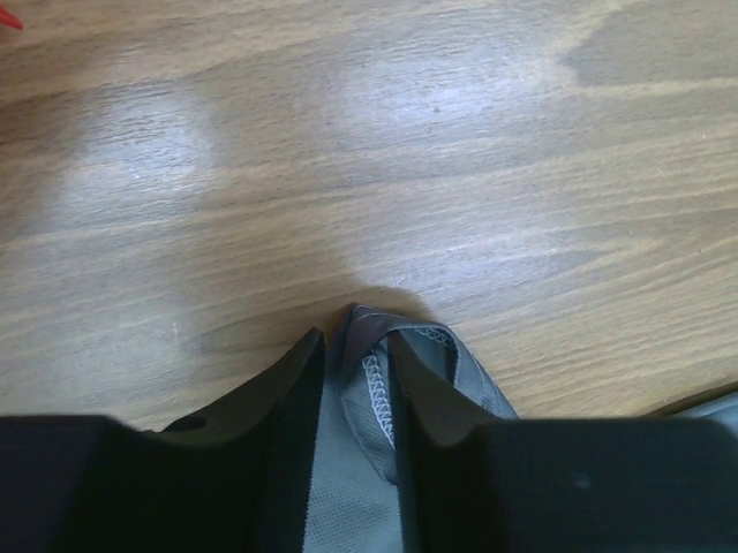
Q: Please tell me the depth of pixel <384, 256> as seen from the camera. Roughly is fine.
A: 6 inches
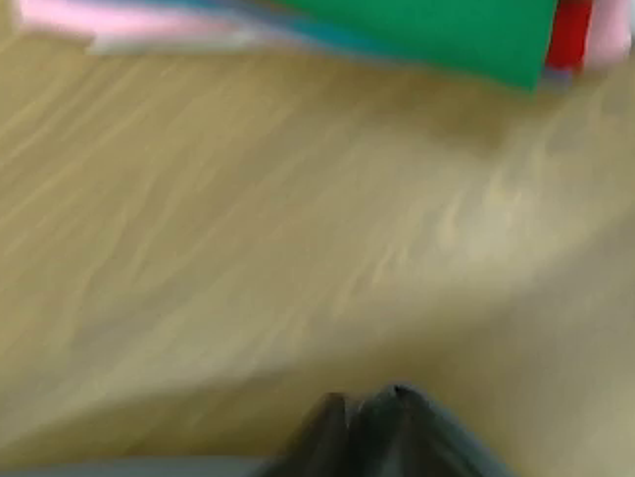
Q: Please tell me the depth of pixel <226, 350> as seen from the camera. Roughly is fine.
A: 12 inches
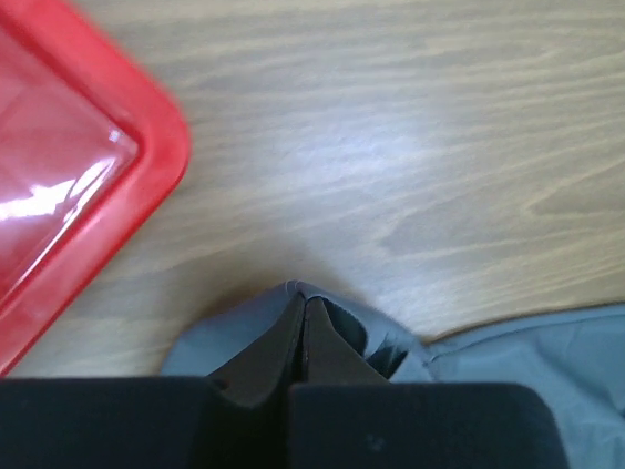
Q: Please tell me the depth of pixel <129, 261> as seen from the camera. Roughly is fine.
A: 8 inches
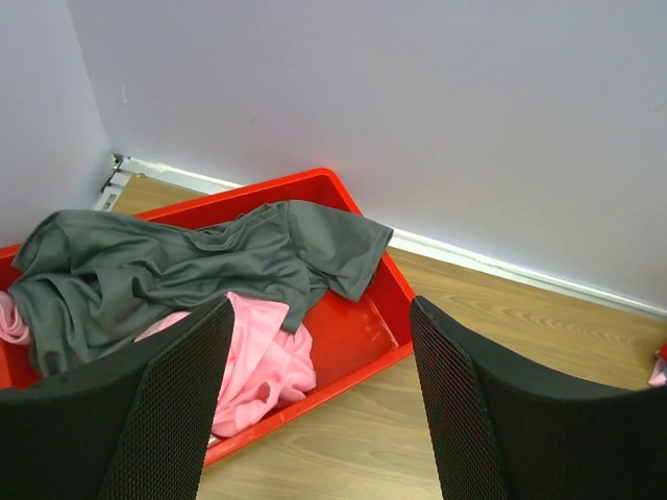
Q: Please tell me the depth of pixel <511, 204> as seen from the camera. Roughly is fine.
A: 23 inches
